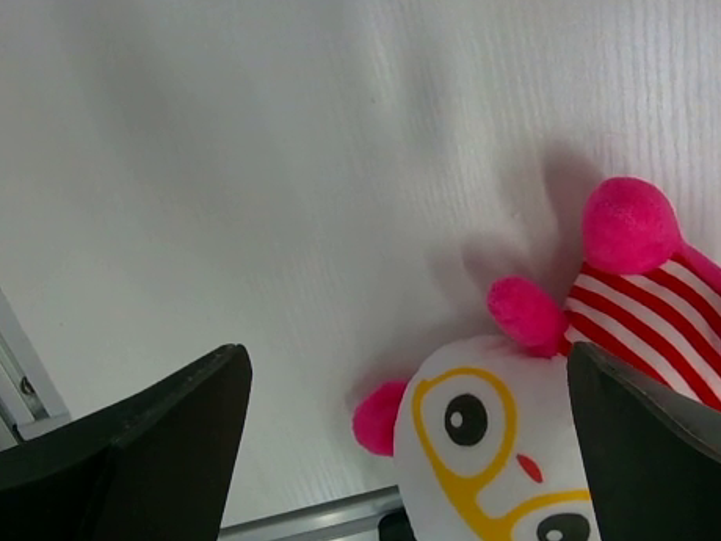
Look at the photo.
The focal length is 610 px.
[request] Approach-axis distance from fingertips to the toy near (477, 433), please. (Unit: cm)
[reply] 3.0cm
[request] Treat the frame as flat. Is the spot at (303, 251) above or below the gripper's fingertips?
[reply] Above
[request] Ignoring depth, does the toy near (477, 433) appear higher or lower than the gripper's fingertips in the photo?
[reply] Lower
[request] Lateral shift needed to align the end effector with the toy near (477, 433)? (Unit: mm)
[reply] Right 28mm
